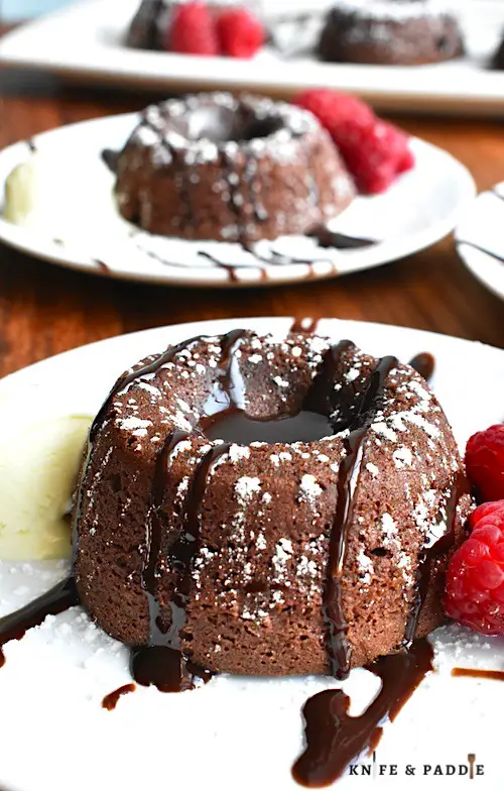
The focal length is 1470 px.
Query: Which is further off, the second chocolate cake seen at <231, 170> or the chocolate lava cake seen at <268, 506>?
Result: The second chocolate cake is farther.
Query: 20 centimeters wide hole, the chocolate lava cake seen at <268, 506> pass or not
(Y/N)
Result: Y
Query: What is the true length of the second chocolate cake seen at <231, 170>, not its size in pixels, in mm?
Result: close to 95 millimeters
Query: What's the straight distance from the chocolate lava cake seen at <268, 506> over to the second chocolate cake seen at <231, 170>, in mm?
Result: About 256 millimeters, straight-line.
